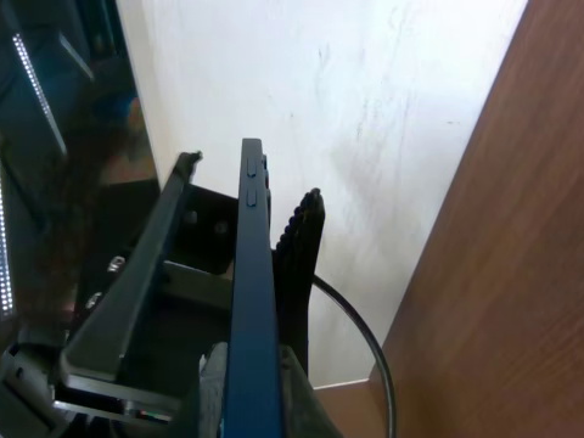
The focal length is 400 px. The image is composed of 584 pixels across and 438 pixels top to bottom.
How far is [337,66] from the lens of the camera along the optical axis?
1.348 feet

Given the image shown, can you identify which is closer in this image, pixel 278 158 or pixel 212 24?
pixel 212 24

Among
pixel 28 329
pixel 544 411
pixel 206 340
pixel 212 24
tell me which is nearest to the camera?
pixel 206 340

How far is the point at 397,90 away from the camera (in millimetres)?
444

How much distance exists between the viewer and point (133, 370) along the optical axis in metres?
0.140

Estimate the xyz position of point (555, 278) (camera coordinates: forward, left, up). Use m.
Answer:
(0.404, -0.257, -0.058)

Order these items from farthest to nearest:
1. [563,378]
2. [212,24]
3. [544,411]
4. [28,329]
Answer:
[544,411]
[563,378]
[212,24]
[28,329]

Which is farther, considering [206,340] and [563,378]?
[563,378]

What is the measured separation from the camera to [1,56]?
152.6 cm

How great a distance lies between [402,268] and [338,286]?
0.110 metres

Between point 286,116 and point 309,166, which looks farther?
point 309,166

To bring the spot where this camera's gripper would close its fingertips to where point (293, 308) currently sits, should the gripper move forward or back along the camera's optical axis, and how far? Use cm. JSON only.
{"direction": "forward", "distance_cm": 5.3}

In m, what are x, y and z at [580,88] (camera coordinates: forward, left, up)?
(0.357, -0.248, 0.113)

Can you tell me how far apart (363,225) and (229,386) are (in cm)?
53.5

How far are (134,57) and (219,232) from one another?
0.241m

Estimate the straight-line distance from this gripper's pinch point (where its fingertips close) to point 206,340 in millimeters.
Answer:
80

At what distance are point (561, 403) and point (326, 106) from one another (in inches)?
15.17

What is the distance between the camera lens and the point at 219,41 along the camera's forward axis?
371 mm

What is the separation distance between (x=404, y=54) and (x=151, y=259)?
14.85 inches

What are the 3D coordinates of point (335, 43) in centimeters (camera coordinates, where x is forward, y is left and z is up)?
(39.3, -4.2, 17.4)

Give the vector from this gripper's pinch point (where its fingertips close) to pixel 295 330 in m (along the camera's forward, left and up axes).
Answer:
(0.054, -0.008, -0.007)

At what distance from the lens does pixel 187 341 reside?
0.162 meters

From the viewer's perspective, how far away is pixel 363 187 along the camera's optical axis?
538 millimetres

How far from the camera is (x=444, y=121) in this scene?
0.486m

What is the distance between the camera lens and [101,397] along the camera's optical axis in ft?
0.468

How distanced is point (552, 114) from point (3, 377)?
1.595 feet

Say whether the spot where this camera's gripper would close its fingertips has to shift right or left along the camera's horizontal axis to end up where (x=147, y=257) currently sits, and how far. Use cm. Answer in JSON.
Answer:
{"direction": "left", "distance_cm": 4.1}
